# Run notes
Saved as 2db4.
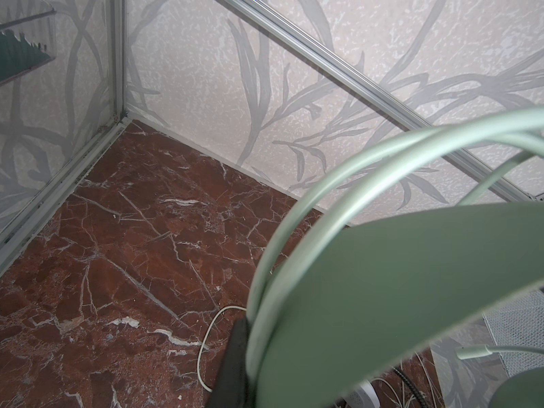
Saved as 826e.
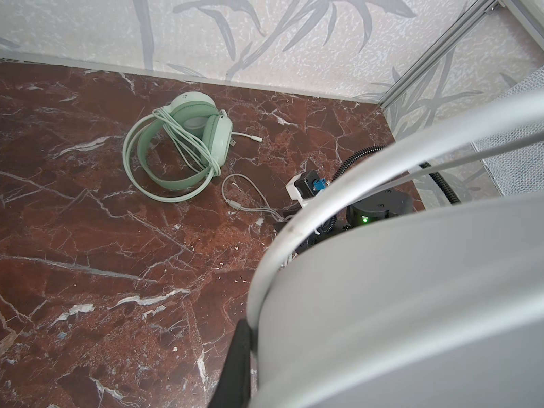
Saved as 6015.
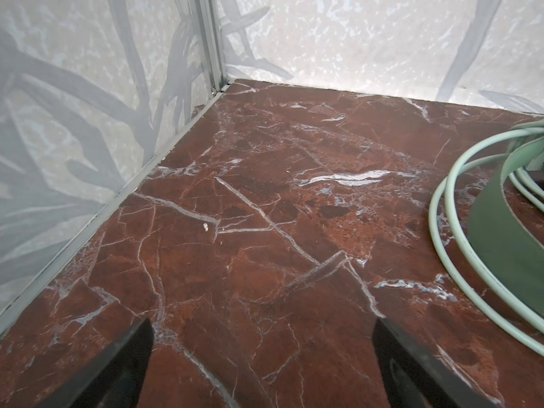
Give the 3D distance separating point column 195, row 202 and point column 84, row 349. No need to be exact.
Approximately 13 centimetres.
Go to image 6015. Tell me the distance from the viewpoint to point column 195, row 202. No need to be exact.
Approximately 23 centimetres.
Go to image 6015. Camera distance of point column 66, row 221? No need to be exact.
Approximately 25 centimetres.
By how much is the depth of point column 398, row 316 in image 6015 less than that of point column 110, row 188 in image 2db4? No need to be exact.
35 centimetres.
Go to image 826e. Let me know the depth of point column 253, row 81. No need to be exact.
Approximately 68 centimetres.
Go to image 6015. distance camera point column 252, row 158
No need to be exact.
Approximately 27 centimetres.
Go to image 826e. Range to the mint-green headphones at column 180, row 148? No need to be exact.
Approximately 50 centimetres.
